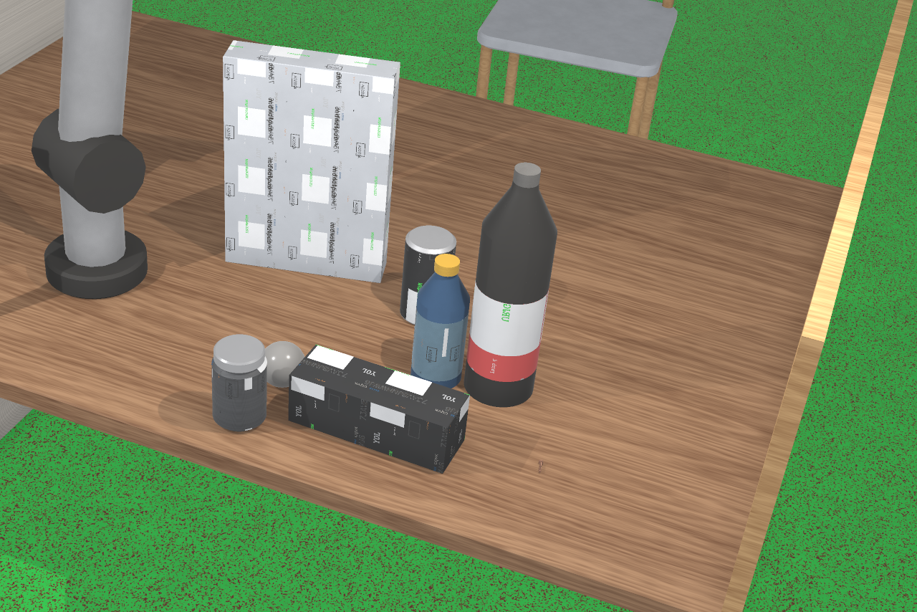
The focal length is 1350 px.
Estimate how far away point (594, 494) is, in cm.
154.7
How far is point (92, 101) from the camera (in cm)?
164.2
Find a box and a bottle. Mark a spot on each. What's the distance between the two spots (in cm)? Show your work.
Box: at (308, 160), depth ≈ 176.1 cm
Bottle: at (511, 294), depth ≈ 156.4 cm
Offset in the image plane ≈ 31.2 cm
Depth offset = 176.1 − 156.4 = 19.7 cm
Distance = √(offset in the image plane² + depth offset²) = √(31.2² + 19.7²) = 36.9 cm
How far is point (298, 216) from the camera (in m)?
1.812
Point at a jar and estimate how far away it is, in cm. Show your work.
Position in the image: (239, 383)
Edge pixels: (239, 335), (239, 431)
Size in the image = 431 − 335 = 96 px
True size ≈ 11.3 cm
Distance = focal length × true size ÷ size in the image = 1350 × 11.3 ÷ 96 = 158.9 cm
